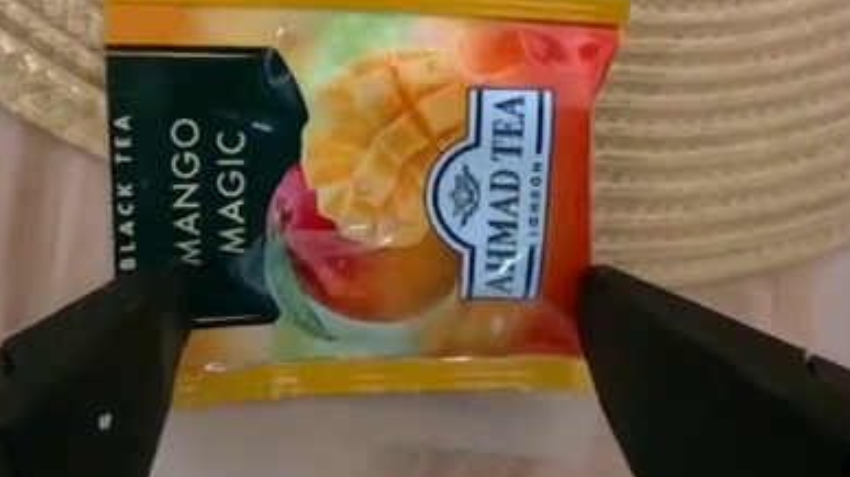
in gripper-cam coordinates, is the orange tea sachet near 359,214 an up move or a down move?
Up
